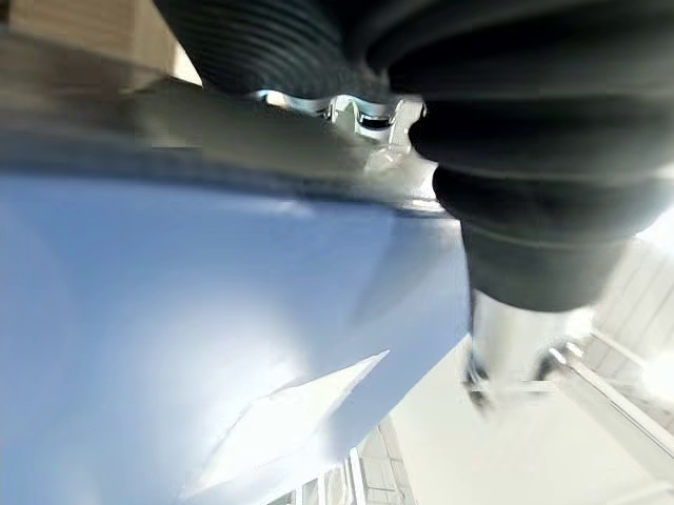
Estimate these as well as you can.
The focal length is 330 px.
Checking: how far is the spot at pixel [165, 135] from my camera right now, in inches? About 3 inches from the camera.
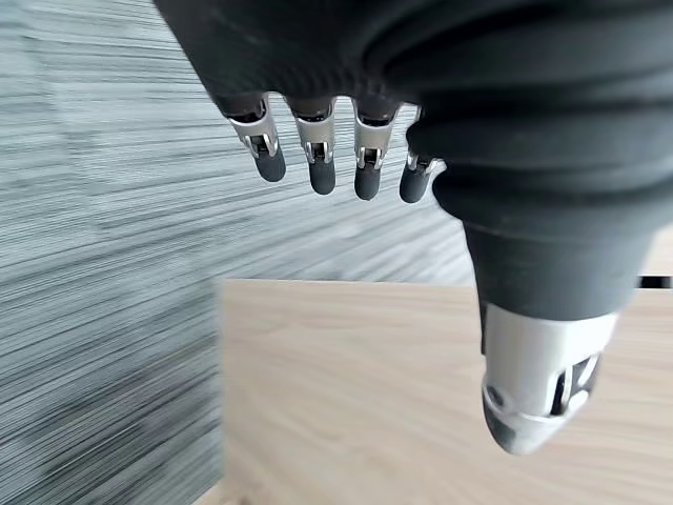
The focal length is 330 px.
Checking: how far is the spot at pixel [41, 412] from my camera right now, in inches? About 19 inches from the camera.
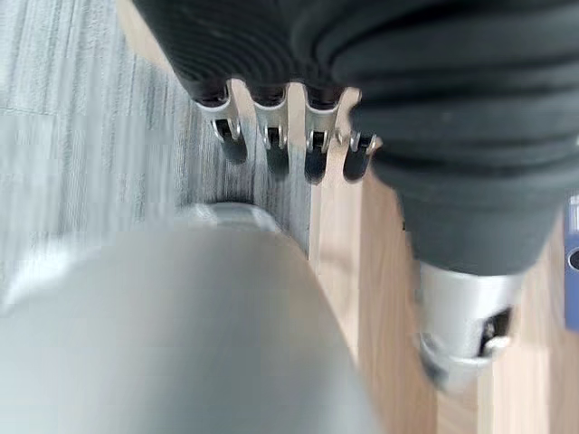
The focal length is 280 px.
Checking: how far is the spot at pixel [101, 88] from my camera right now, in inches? About 22 inches from the camera.
